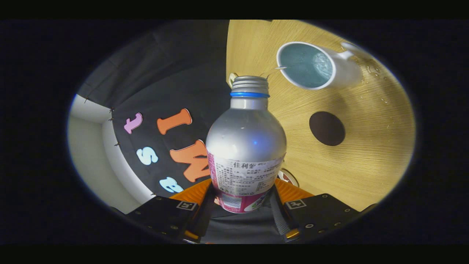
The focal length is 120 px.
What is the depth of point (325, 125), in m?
0.159
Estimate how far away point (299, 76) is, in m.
0.093
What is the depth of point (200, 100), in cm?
63.3
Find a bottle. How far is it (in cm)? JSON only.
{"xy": [246, 138], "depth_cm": 7.6}
